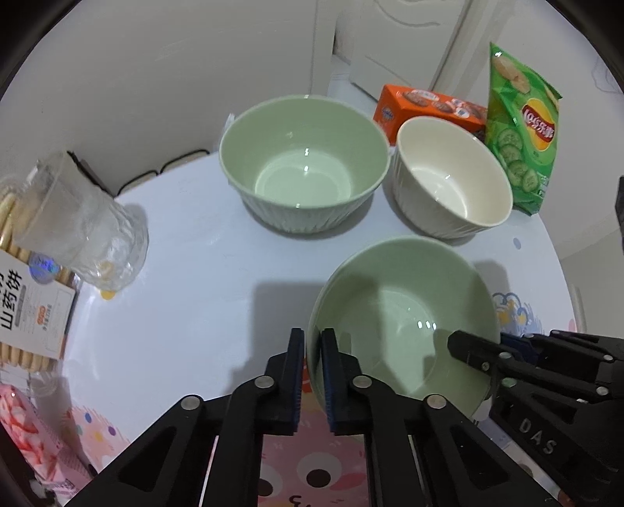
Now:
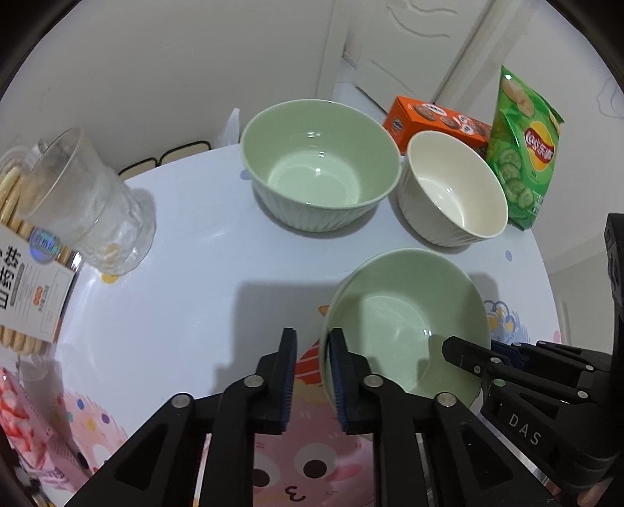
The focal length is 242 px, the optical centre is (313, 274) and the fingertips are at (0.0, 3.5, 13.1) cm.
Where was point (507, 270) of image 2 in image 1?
[516, 259]
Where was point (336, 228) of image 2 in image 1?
[327, 228]
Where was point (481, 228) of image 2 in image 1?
[485, 216]
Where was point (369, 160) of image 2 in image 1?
[357, 153]
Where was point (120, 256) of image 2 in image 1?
[115, 272]
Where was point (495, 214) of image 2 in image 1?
[499, 200]
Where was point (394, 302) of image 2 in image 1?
[392, 296]
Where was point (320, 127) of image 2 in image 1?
[304, 125]
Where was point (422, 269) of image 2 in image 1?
[420, 259]
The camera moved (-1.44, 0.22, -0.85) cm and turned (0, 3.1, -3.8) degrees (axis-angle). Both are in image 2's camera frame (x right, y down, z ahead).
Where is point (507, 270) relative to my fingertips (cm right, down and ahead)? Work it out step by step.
In image 1: (516, 259)
Lens distortion: too large to triangulate
Depth ≈ 21.2 cm
Right of the camera ≈ 22.2 cm
Down from the camera ≈ -0.4 cm
Offset = (right, down, depth) − fingertips = (22.2, -0.4, 21.2) − (0.0, 3.5, 13.1) = (22.2, -3.9, 8.1) cm
If I closed now, would that point be between the fingertips? no
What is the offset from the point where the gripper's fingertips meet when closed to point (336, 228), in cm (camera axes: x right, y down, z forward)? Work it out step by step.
In image 1: (327, 228)
Lens distortion: small
With the camera's turn undone = (327, 228) rotated by (0, -3.1, 3.8) degrees = (317, 229)
Disparity in x = 317 − 336 = -19 px
Pixels from centre = 317 − 313 = 4 px
Depth = (focal length × move right − pixels from centre × move ahead) / disparity = (242 × (-1.44) − 4 × (-0.85)) / (-19) = (-348.48 − (-3.4)) / (-19) = -345.08 / (-19) = 18.2 cm
Right of the camera = (x − centre x) × depth / focal length = (336 − 313) × 18.2 / 242 = 1.7 cm
Down from the camera = (y − centre y) × depth / focal length = (228 − 274) × 18.2 / 242 = -3.5 cm
Offset = (right, down, depth) − fingertips = (1.7, -3.5, 18.2) − (0.0, 3.5, 13.1) = (1.7, -7.0, 5.1) cm
If I closed now, would that point be between the fingertips? no
